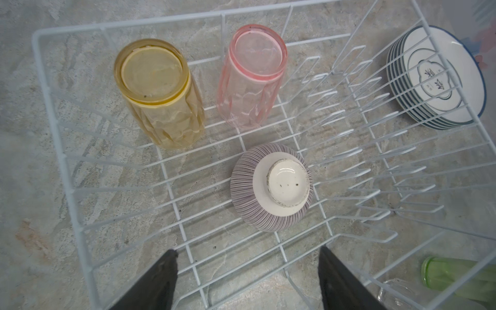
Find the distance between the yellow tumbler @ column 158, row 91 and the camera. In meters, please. 0.151 meters
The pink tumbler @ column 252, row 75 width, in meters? 0.067 meters
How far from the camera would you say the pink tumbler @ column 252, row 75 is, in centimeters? 17.4 centimeters
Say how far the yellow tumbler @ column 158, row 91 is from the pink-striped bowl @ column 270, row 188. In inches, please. 5.4 inches
